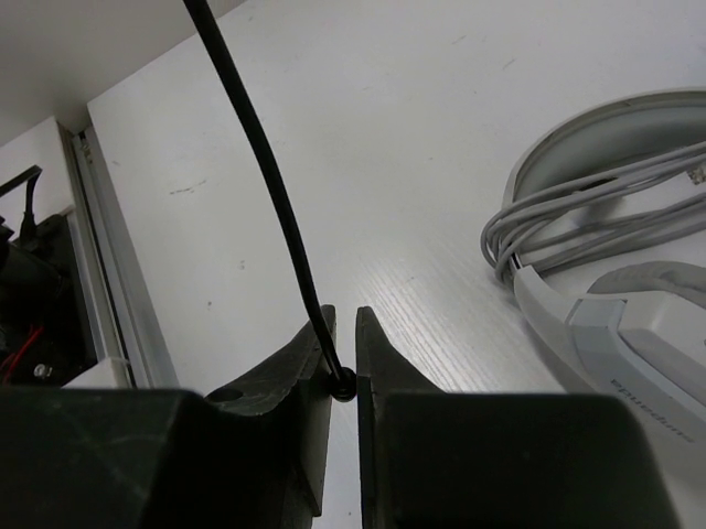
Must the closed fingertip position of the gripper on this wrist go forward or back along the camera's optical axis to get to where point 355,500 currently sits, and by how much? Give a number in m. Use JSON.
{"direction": "back", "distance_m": 0.094}

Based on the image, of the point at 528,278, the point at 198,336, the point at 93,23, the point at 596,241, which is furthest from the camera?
the point at 93,23

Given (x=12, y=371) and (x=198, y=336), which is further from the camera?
(x=12, y=371)

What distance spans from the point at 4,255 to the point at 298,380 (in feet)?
1.242

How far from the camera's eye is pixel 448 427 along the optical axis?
0.104ft

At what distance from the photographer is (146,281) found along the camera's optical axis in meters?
0.380

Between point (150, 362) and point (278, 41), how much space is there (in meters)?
0.384

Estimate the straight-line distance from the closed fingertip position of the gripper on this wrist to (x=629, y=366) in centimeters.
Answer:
12.3

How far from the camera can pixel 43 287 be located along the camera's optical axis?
37.2cm

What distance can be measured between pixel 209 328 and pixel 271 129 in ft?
0.687

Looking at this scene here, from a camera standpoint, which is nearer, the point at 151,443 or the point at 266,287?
the point at 151,443

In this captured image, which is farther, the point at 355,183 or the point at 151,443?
the point at 355,183

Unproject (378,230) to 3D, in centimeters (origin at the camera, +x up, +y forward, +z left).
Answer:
(2.4, 33.6, -1.3)

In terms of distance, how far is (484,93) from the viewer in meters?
0.377

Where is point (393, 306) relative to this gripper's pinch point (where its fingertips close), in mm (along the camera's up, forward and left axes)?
(-13, 153, -27)

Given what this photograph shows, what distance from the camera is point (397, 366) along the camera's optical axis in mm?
91

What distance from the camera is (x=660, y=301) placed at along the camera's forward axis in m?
0.169

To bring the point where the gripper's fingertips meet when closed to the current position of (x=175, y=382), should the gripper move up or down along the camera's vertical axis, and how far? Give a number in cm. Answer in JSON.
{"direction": "down", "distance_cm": 7.2}

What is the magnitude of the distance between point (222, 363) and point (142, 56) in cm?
45.5

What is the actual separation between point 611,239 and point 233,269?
0.916 feet

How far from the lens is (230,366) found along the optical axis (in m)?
0.315

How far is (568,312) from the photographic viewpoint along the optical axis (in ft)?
0.678

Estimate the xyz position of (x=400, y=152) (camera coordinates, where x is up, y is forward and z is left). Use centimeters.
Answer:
(9.3, 37.0, -3.3)

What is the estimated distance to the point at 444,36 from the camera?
1.406ft

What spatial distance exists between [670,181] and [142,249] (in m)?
0.430

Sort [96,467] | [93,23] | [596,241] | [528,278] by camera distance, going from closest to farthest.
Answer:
[96,467] < [528,278] < [596,241] < [93,23]

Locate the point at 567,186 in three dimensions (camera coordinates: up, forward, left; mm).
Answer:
(44, 256, -122)
